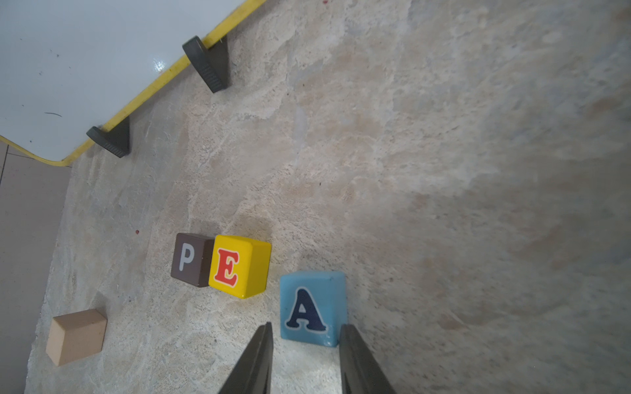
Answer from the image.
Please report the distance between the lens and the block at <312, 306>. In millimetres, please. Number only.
97
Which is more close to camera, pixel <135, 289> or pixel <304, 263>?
pixel <304, 263>
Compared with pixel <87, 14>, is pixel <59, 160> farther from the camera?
Yep.
